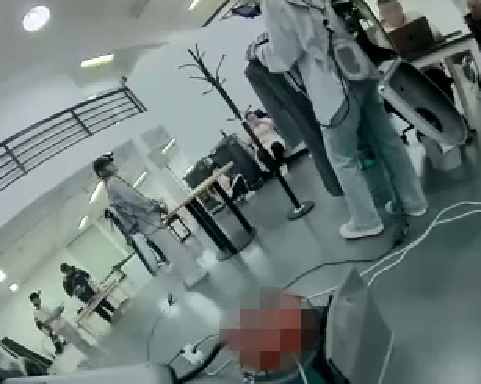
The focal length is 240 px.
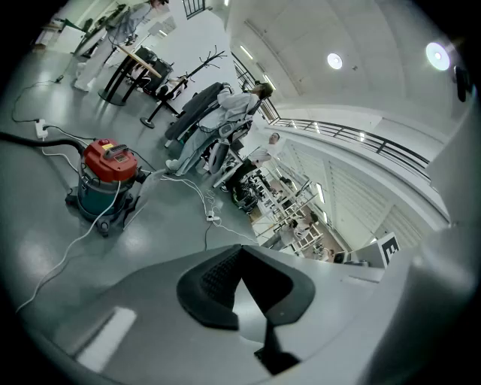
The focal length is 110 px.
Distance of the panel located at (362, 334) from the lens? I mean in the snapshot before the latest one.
51 cm
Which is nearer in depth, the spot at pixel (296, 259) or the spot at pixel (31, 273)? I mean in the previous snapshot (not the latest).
the spot at pixel (296, 259)
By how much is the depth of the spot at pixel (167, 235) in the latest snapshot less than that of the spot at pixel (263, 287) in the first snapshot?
73 cm
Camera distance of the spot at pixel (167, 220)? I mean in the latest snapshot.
88 cm
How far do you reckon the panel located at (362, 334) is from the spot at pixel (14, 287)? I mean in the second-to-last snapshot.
596 cm
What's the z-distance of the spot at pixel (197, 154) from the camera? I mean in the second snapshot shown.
141 cm
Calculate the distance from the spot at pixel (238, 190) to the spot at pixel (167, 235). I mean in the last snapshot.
195 cm
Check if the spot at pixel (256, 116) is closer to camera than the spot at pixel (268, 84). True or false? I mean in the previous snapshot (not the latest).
false
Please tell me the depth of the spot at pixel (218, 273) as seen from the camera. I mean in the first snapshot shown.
218 cm
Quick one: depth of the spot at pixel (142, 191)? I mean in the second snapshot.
42 cm
